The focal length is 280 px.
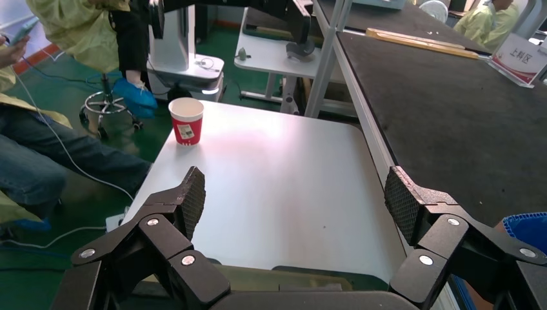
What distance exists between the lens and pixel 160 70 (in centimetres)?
223.9

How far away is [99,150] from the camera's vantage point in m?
1.489

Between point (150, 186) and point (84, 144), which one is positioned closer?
point (150, 186)

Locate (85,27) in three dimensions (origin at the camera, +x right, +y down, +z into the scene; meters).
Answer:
(-1.074, -0.739, 1.577)

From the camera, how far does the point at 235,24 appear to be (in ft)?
13.715

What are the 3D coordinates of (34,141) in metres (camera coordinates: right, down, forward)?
(-1.116, -0.078, 1.291)

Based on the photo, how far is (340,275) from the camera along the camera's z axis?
1.568 feet

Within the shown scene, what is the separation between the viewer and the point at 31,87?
96.39 inches

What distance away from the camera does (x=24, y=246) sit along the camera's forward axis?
4.671 ft

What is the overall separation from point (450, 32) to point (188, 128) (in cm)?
131.0

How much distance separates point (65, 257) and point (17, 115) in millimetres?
718

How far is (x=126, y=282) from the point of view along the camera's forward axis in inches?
3.73

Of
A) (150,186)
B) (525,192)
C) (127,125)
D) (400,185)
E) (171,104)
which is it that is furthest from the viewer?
(127,125)

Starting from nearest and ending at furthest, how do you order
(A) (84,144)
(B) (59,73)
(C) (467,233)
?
1. (C) (467,233)
2. (A) (84,144)
3. (B) (59,73)

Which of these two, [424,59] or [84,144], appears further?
[84,144]

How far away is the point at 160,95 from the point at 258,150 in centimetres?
201.8

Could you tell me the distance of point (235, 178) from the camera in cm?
65.7

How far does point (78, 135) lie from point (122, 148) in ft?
2.032

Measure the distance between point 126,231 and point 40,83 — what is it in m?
3.257

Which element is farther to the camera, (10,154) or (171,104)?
(10,154)

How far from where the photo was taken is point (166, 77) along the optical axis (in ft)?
7.507

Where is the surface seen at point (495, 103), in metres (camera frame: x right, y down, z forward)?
(0.574, -0.143, 0.725)

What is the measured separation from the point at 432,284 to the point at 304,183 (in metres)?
0.607
